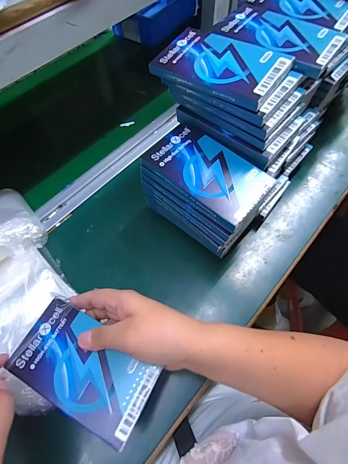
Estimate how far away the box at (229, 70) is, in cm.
29.8
